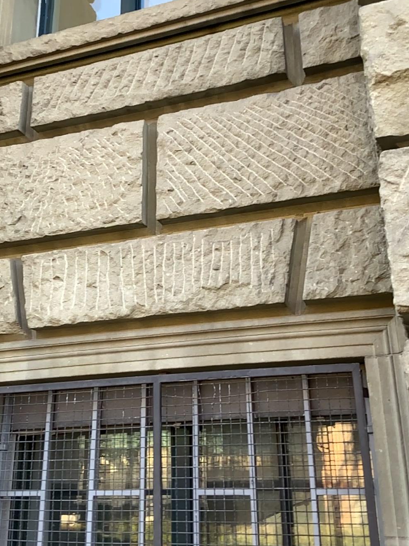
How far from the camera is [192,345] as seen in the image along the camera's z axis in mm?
2286

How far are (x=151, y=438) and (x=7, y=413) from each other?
635 millimetres

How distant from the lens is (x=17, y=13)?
319 cm

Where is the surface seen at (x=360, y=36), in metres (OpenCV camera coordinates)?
(0.46, -0.70, 1.93)

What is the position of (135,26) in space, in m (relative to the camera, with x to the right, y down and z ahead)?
(-0.29, -1.02, 2.68)

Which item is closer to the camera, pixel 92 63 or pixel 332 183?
pixel 332 183

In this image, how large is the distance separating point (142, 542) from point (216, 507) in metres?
0.27

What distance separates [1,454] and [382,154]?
5.78 feet

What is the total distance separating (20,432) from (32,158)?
108 centimetres

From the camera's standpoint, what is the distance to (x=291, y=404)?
227 centimetres

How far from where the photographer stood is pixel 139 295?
2327mm

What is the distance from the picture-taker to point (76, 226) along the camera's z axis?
250 centimetres

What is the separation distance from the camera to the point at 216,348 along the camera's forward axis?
7.41 feet

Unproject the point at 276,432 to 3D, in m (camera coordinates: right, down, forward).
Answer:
(0.23, 0.51, 2.18)

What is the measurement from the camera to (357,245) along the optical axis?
2103 mm

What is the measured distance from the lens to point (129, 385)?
2.45 meters

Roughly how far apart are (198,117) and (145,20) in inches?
21.6

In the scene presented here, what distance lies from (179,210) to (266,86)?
23.1 inches

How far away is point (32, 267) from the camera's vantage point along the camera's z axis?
99.7 inches
